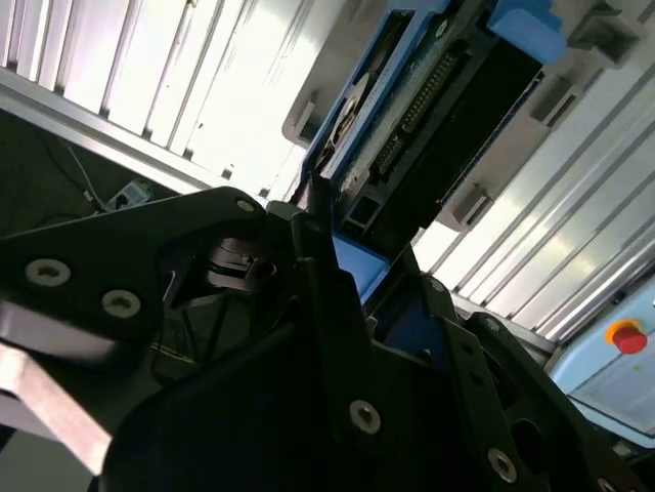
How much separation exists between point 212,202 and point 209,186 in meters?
0.312

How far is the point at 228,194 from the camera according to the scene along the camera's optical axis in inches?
4.25

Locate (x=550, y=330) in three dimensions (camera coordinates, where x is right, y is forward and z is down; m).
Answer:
(0.268, 0.481, 0.103)

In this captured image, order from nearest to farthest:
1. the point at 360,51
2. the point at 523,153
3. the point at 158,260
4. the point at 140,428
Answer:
the point at 140,428
the point at 158,260
the point at 360,51
the point at 523,153

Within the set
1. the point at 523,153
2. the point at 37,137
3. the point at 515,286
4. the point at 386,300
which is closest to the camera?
the point at 386,300

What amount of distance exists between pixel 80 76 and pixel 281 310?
0.358 metres

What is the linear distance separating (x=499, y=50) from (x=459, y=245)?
0.348 meters

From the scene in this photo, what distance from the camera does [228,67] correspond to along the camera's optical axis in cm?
34.1

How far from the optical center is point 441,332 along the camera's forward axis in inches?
3.89

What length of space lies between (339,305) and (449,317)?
0.043 m

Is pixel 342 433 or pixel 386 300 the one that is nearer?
pixel 342 433

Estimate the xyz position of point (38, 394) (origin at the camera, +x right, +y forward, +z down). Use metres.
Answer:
(-0.044, 0.061, 0.023)

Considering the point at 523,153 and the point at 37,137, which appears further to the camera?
the point at 37,137

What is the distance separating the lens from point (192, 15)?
12.66 inches

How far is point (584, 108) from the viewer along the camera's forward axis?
35.4cm

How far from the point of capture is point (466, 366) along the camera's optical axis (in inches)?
3.44

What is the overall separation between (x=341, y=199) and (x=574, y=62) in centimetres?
31.3

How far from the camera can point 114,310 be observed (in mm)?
64

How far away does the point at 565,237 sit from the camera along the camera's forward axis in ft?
1.373

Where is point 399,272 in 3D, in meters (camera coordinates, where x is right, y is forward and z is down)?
(0.024, 0.134, 0.009)

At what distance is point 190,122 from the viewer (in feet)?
1.194

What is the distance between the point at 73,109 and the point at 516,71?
38.1 cm

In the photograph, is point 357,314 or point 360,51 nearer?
point 357,314
